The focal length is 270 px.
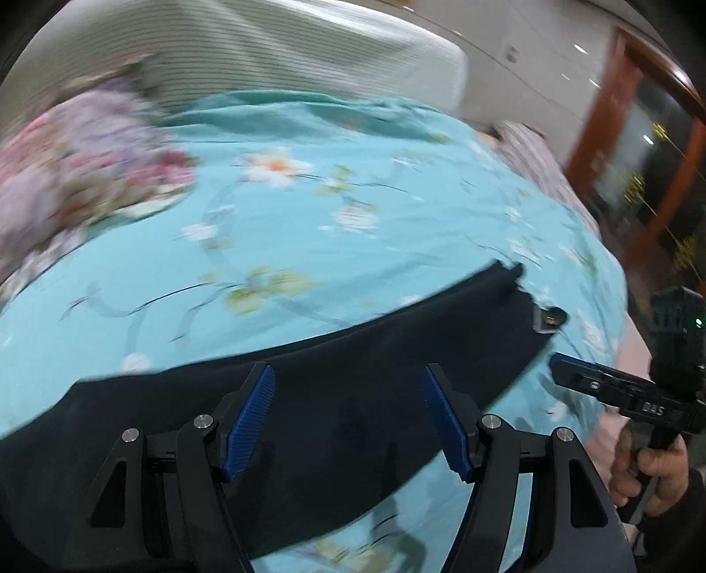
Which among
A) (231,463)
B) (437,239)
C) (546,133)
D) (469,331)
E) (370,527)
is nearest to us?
(231,463)

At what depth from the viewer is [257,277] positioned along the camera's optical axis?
0.240m

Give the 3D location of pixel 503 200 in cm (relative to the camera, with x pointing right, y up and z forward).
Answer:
(29.7, 18.3, 43.3)

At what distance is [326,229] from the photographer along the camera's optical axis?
30.0cm

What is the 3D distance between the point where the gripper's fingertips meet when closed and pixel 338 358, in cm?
7.5

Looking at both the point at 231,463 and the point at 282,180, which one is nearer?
the point at 231,463

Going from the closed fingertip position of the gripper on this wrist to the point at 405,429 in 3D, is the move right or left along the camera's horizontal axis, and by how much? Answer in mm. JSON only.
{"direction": "right", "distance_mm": 42}

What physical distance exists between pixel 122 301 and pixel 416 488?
0.958ft

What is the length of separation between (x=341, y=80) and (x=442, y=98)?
37.8 cm

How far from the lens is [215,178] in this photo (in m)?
0.322

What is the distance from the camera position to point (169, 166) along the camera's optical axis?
0.966 ft

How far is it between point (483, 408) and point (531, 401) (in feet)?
0.197

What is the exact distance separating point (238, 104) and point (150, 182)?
21.5cm

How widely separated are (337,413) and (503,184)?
558 mm

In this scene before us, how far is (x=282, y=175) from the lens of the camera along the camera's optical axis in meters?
0.354

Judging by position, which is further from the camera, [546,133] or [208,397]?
[546,133]

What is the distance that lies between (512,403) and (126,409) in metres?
0.311

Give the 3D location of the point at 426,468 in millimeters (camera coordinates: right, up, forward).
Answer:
(57, -125, 163)

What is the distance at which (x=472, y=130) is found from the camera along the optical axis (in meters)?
0.663

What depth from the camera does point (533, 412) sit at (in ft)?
0.634

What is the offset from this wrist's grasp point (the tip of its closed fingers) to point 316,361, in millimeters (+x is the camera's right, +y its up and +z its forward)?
(-23, -14, 69)

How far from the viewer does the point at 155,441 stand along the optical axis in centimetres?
6.3

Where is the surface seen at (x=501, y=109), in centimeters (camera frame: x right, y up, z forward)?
(86.0, 104.5, 106.9)

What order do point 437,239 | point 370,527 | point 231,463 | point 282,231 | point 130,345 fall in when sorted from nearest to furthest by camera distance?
point 231,463
point 370,527
point 130,345
point 282,231
point 437,239

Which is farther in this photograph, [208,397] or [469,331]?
[469,331]

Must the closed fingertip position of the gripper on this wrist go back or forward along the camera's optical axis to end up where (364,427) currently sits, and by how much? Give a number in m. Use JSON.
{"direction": "forward", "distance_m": 0.043}

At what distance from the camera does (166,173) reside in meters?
0.291
